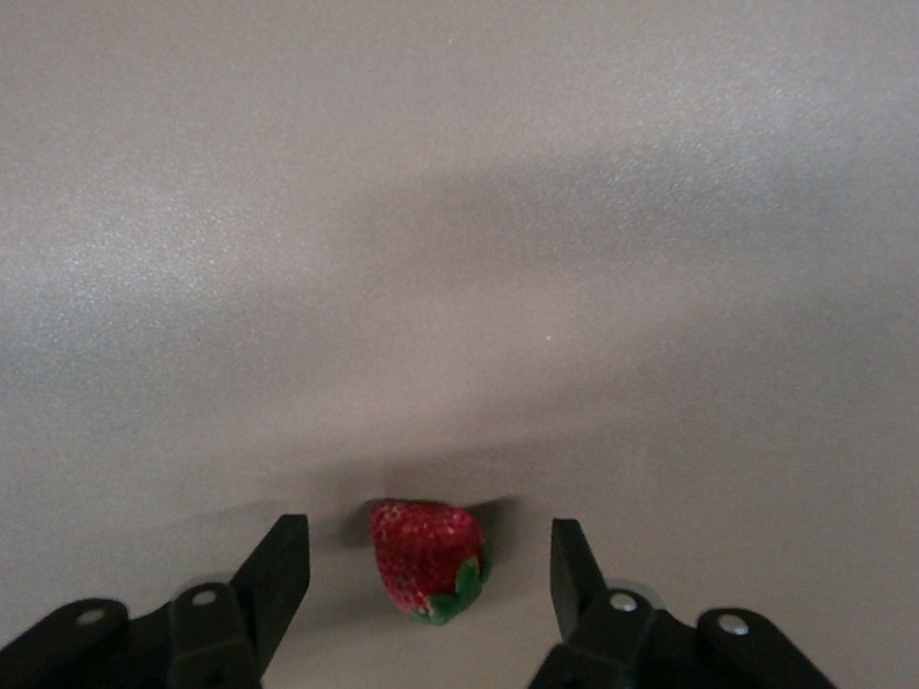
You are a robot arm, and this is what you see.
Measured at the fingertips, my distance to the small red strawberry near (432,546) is 1.5 cm.
